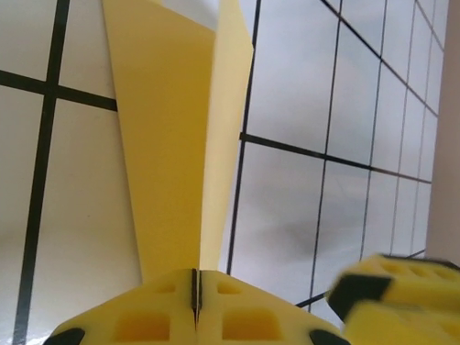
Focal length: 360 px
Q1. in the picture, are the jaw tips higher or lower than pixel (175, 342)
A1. higher

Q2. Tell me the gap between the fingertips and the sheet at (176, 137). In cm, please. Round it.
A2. 7

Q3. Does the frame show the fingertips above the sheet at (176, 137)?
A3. no

